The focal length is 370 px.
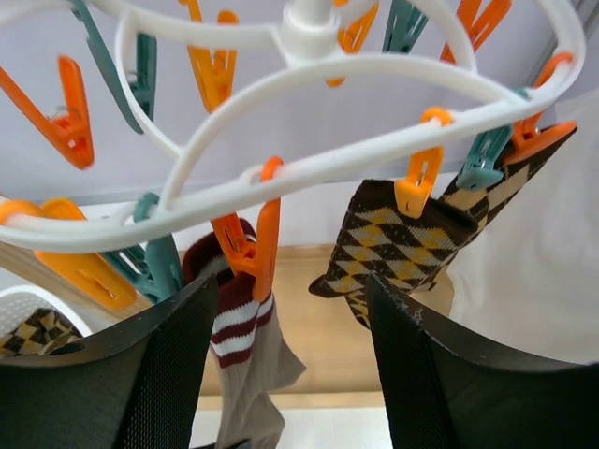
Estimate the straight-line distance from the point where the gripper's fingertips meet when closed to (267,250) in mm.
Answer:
15

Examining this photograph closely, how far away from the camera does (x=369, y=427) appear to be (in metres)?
0.503

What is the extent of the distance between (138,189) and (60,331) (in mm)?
300

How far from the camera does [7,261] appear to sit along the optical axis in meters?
0.294

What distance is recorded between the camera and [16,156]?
0.646 meters

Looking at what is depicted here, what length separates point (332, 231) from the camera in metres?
0.660

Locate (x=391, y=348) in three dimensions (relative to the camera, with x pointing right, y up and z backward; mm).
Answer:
(28, -37, -112)

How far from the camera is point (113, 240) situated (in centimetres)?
11.4

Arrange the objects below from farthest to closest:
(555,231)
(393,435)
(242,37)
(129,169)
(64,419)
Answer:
1. (129,169)
2. (555,231)
3. (242,37)
4. (393,435)
5. (64,419)

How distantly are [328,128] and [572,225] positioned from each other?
40.3 centimetres

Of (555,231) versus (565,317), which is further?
(555,231)

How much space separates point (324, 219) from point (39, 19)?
492mm

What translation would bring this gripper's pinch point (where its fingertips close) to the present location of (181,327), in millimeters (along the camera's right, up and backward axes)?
(-30, -8, 45)

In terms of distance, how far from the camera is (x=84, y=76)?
51.5 centimetres

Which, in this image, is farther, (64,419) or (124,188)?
(124,188)

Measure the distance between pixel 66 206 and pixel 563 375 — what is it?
16.5 cm

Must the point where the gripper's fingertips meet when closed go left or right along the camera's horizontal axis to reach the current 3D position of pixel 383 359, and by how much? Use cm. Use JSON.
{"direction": "right", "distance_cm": 3.2}

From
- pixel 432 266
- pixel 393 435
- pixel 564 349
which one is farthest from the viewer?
pixel 564 349

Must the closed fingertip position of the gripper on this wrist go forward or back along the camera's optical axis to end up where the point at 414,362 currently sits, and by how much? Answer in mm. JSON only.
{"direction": "back", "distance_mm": 58}

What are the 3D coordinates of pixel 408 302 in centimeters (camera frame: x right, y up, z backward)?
(3.3, -2.3, -11.0)

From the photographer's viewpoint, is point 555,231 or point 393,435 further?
point 555,231

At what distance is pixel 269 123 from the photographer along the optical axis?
61.3 centimetres

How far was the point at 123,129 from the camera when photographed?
1.987 ft

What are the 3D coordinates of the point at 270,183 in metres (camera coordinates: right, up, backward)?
(-0.010, 0.016, -0.131)

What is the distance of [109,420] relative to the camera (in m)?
0.065

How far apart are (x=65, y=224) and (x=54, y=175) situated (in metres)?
0.709

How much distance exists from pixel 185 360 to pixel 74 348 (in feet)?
0.126
